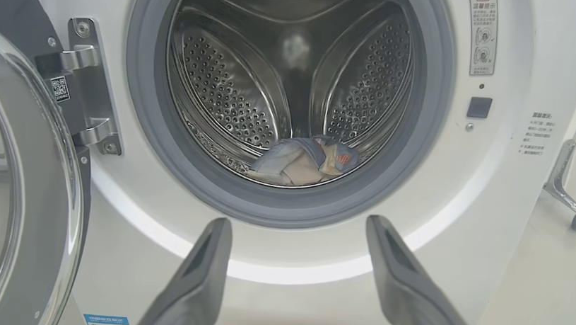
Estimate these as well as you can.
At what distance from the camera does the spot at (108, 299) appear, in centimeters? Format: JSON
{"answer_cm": 43.7}

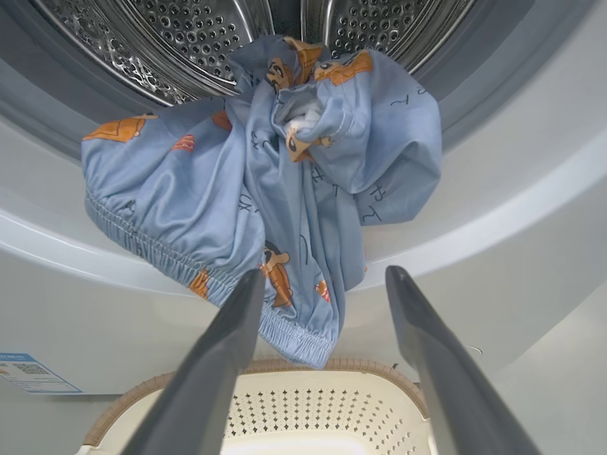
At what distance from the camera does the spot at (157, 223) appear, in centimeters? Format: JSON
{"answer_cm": 13.6}

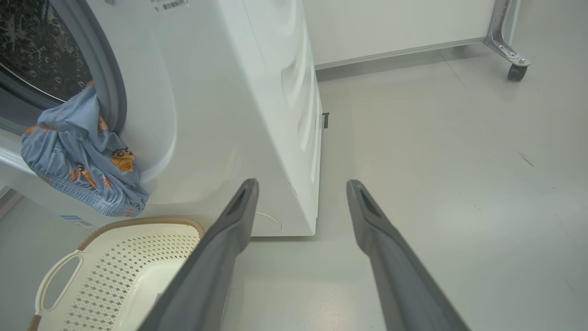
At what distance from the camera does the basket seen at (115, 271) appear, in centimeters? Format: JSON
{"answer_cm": 44.4}

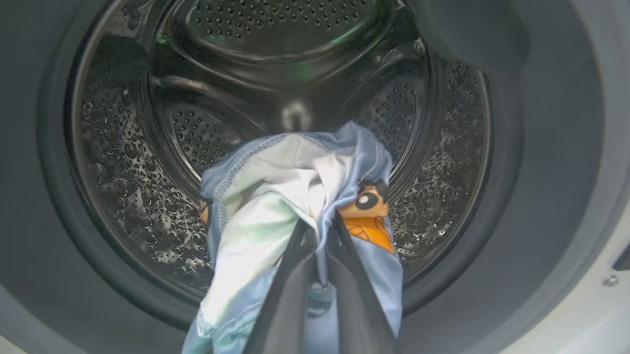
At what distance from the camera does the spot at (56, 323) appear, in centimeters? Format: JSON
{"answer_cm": 12.8}

